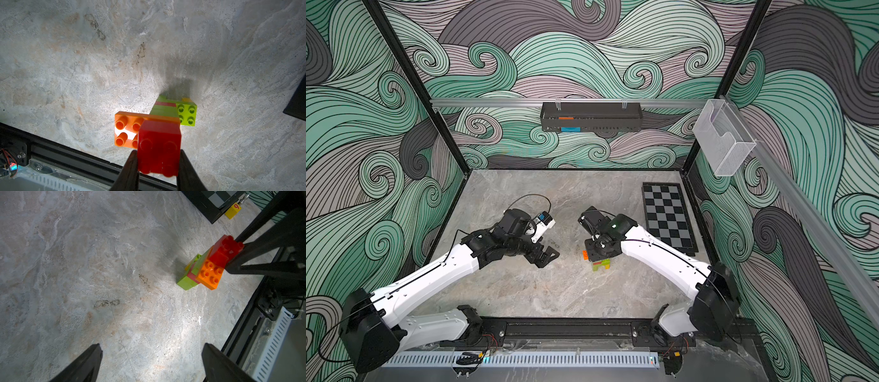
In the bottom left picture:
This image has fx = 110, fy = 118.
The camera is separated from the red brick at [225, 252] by 153 millimetres.
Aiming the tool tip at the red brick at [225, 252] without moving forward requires 106 millimetres to the right and 62 millimetres up.
